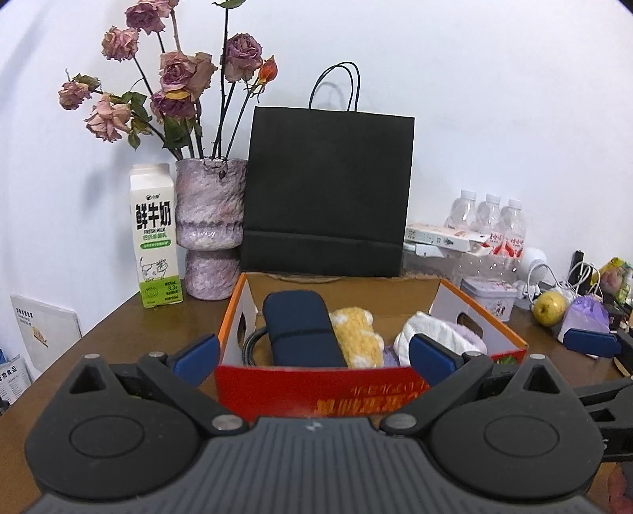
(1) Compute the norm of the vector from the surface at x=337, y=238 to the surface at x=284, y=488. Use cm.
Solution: About 43.0cm.
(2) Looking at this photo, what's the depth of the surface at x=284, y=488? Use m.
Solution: About 0.039m.
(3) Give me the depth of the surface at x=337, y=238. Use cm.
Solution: About 46.2cm.
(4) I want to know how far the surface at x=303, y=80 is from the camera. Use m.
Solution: About 0.494m.
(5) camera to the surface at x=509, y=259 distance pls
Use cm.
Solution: About 52.5cm.
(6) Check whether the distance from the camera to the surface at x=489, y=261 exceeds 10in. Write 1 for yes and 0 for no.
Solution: 1
